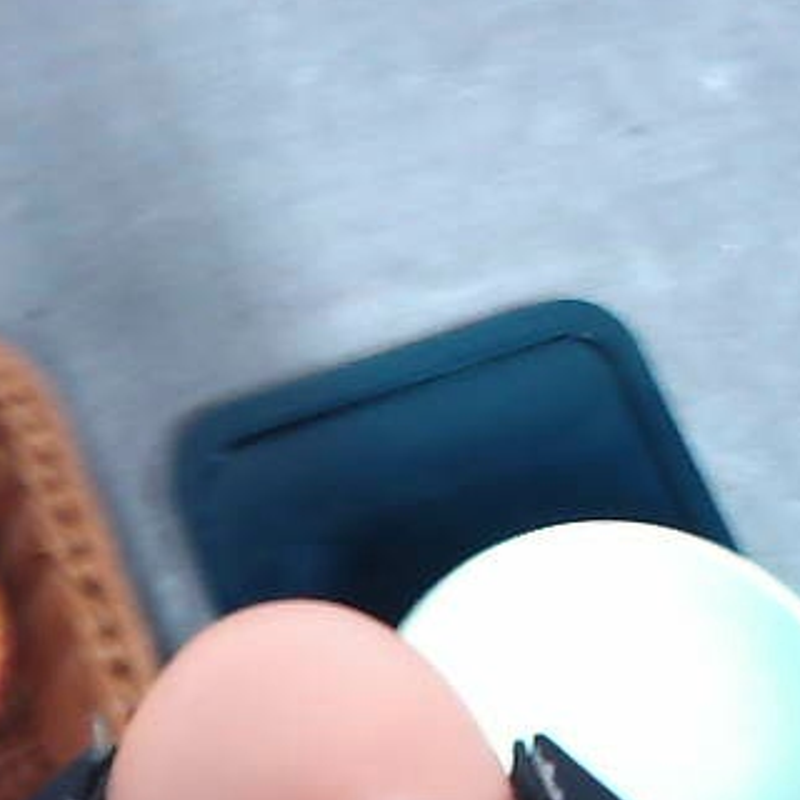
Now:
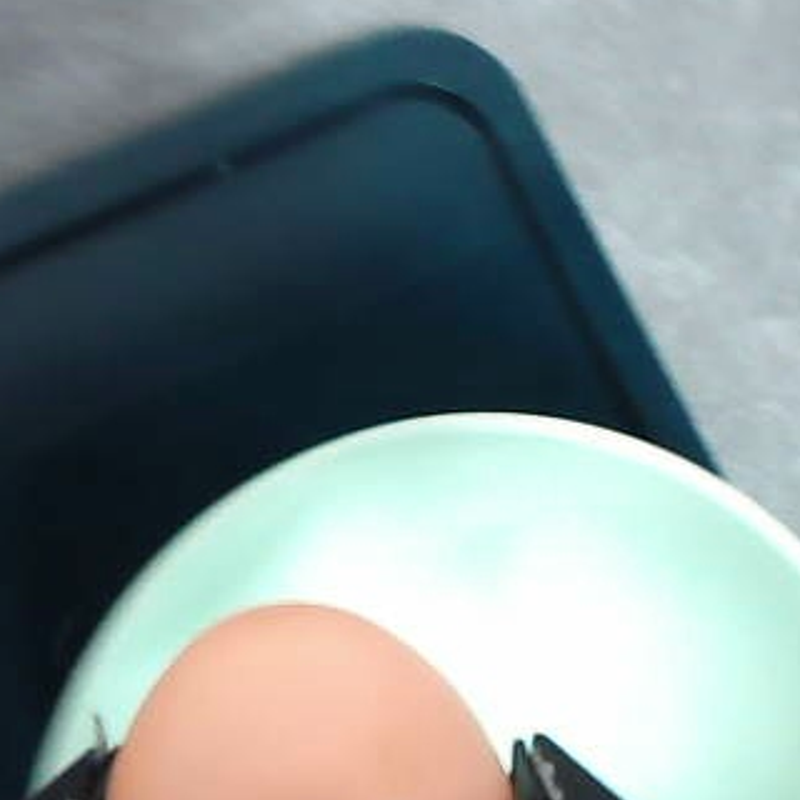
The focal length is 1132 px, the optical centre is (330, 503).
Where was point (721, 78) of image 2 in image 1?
[768, 347]
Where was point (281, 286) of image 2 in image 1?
[481, 448]
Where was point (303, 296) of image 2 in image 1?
[494, 456]
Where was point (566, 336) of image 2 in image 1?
[662, 497]
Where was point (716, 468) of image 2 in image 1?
hidden
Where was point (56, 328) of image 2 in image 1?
[339, 461]
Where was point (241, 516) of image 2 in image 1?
[482, 566]
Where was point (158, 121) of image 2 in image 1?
[409, 341]
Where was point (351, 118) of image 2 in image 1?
[530, 350]
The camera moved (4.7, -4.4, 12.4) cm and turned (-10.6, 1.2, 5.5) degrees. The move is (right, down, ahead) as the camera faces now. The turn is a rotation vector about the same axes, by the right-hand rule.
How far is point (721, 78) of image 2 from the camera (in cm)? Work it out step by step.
In image 1: (768, 347)
Lens distortion: small
Corrected for the turn = (768, 347) rotated by (10.6, -1.2, -5.5) degrees = (733, 85)
Parallax in x = 733 - 721 = 12 px
Pixels from centre = 733 - 330 = 403 px
Depth = (focal length * move right - pixels from centre * move ahead) / parallax = (1132 * 4.7 - 403 * 12.4) / 12 = (5320.4 - 4997.2) / 12 = 323.2 / 12 = 26.9 cm
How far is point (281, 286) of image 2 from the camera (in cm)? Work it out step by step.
In image 1: (481, 448)
Lens distortion: small
Corrected for the turn = (481, 448) rotated by (10.6, -1.2, -5.5) degrees = (444, 221)
Parallax in x = 444 - 281 = 163 px
Pixels from centre = 444 - 330 = 114 px
Depth = (focal length * move right - pixels from centre * move ahead) / parallax = (1132 * 4.7 - 114 * 12.4) / 163 = (5320.4 - 1413.6) / 163 = 3906.8 / 163 = 24.0 cm
